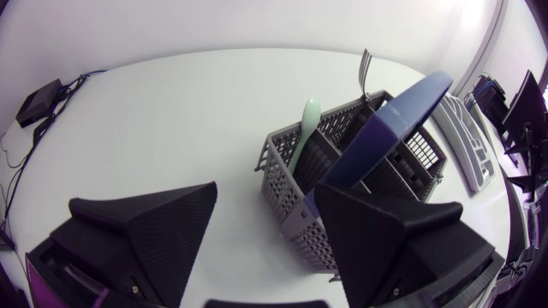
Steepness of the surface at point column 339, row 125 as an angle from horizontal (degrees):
85
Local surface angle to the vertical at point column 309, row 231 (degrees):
1
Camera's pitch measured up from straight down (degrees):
34
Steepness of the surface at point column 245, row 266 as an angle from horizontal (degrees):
0
